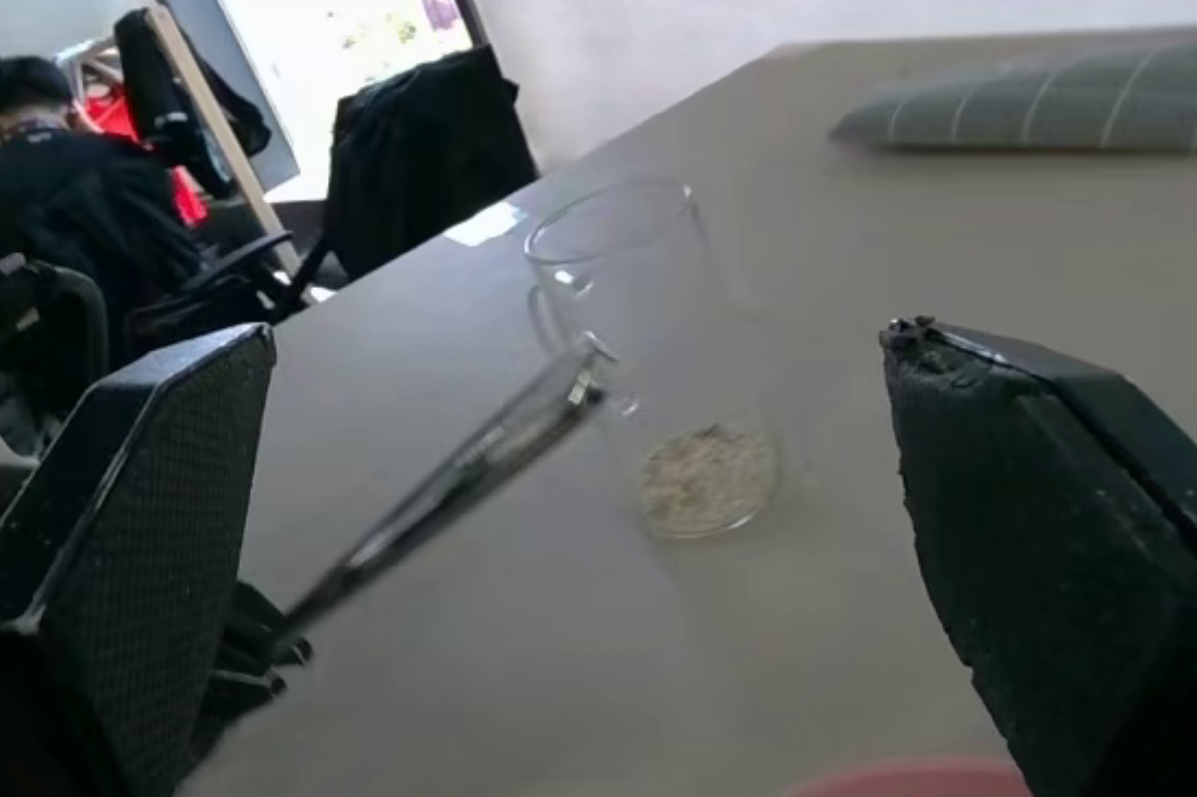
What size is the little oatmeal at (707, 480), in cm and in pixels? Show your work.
True size ≈ 5.7 cm
Opposite edges: (642, 501), (777, 459)
Size in pixels = √((777 - 642)² + (501 - 459)²) = 141 px
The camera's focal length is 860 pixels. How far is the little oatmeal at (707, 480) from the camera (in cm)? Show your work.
Depth = focal length · true size / size in pixels = 860 · 5.7 / 141 = 34.8 cm
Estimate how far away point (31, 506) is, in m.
0.064
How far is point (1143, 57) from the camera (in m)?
0.470
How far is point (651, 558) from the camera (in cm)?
33.4
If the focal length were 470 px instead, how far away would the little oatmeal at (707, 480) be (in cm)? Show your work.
Depth = focal length · true size / size in pixels = 470 · 5.7 / 141 = 19.0 cm
